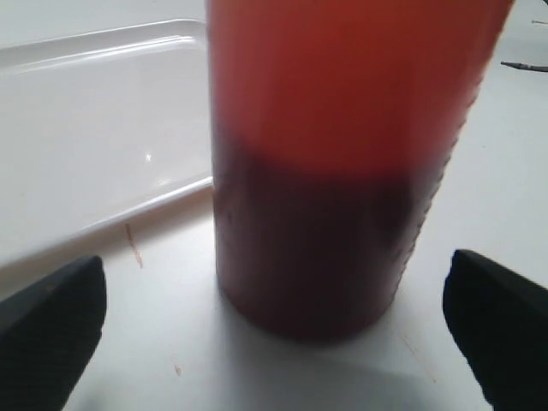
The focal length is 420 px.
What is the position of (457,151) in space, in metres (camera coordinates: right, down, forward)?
(0.104, -0.019, 0.239)

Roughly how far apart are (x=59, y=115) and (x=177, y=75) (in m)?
0.086

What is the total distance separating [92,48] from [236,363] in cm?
27.5

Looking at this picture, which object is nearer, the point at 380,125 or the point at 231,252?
the point at 380,125

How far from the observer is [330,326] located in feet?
0.451

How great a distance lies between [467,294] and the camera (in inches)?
3.91

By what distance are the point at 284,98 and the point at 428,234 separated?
0.416 ft

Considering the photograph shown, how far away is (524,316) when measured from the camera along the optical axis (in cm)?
8.1

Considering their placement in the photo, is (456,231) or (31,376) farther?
(456,231)

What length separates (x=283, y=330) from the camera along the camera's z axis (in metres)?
0.141

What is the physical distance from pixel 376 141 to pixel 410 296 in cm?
9.2

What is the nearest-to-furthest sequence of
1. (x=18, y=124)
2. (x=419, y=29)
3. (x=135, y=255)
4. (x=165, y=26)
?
(x=419, y=29), (x=135, y=255), (x=18, y=124), (x=165, y=26)

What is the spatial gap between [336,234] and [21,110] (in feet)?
0.723

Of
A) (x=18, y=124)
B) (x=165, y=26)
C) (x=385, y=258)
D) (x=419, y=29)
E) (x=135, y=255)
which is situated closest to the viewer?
(x=419, y=29)

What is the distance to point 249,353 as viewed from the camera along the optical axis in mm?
140

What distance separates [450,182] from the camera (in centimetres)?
21.6

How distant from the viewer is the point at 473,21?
81mm

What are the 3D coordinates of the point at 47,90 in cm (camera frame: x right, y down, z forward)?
(-14.1, -6.0, 26.7)

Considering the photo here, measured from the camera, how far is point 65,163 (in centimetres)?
21.2

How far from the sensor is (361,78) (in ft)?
0.265

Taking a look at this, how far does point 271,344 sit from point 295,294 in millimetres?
26

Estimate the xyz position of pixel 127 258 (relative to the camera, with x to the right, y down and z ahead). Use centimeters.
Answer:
(-5.8, 2.8, 16.8)

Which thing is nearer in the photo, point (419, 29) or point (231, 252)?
point (419, 29)
